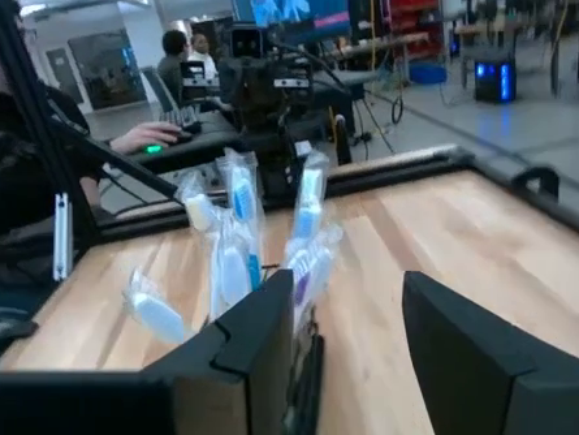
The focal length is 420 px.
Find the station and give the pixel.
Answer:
(240, 245)

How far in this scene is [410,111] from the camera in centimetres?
504.2

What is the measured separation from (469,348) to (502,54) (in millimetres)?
5530

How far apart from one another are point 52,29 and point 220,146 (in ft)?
15.05

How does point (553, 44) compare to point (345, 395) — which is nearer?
point (345, 395)

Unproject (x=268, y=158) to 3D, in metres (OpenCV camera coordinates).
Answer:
(-0.036, -0.106, 0.762)

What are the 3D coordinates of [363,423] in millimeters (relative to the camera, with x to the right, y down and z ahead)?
(60, 166, 336)

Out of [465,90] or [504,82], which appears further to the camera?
[465,90]

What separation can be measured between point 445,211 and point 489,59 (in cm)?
483.1

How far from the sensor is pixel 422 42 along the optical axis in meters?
5.34

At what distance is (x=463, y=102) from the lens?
501.9 cm

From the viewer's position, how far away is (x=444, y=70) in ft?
18.29

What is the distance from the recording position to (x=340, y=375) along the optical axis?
1.277ft

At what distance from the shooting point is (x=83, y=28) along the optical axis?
15.266 feet

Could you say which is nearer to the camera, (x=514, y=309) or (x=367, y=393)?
(x=367, y=393)

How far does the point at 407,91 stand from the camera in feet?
19.14

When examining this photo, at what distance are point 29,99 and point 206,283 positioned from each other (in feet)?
1.38

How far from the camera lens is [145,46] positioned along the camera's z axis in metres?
4.77
